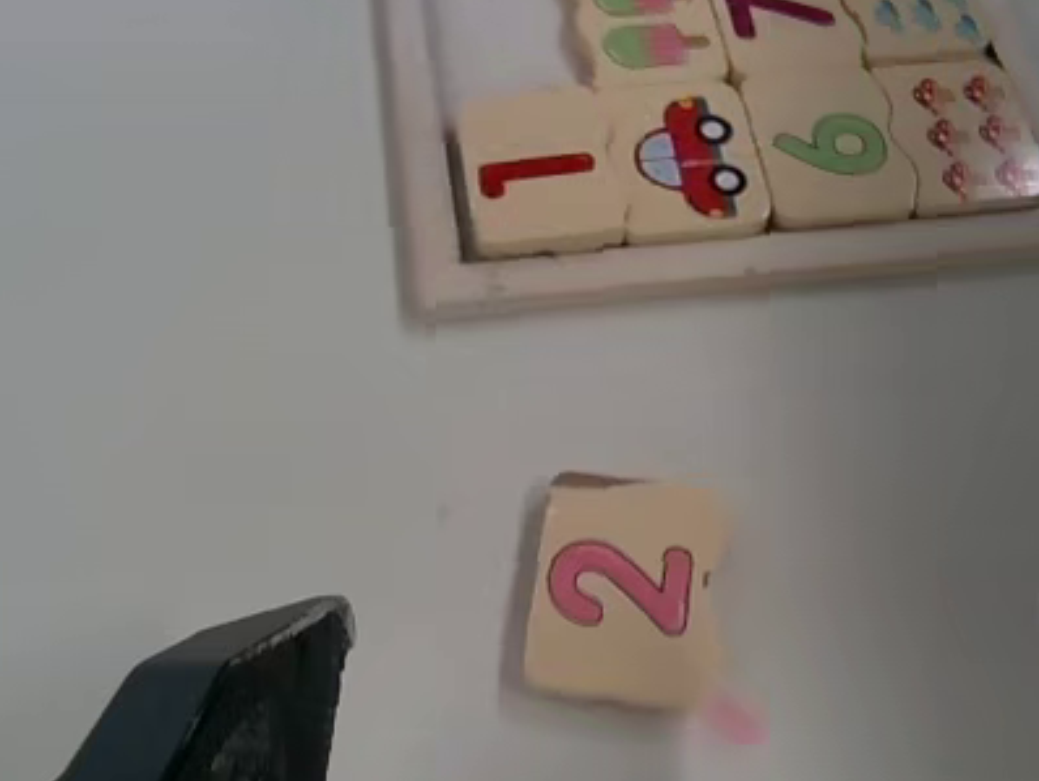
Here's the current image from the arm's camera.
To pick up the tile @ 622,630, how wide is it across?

0.027 m

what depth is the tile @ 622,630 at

0.155 m

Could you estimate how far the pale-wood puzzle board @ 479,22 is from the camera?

0.206 m

